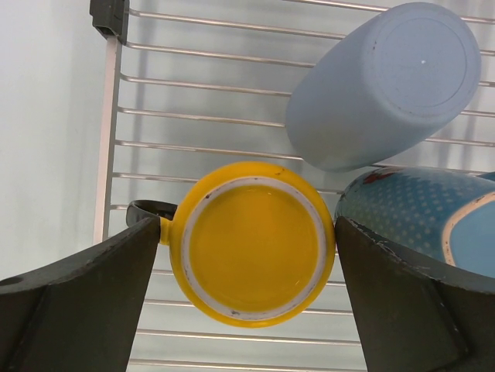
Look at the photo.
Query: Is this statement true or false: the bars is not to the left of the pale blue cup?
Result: false
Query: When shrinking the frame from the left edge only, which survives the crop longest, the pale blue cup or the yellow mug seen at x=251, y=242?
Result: the pale blue cup
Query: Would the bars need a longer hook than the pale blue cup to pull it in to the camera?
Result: yes
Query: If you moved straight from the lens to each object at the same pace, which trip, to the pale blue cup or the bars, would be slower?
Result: the bars
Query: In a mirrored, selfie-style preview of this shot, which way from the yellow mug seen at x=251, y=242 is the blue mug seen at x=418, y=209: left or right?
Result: left
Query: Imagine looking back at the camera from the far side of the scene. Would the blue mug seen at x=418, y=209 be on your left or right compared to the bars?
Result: left
